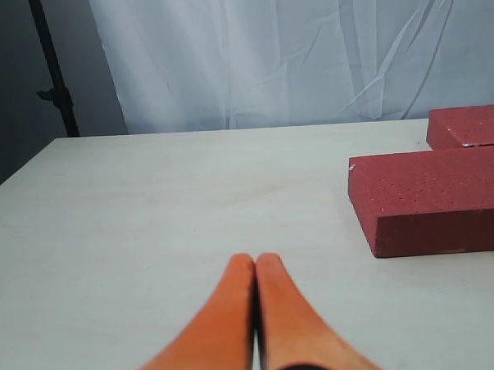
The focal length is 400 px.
What is the remaining forward travel for the fingers to reach the brick at column 436, row 197 in centimetres? Roughly 24.9 cm.
How far to the side of the end effector does the brick at column 436, row 197 lie in centimetres? Right 17.2 cm.
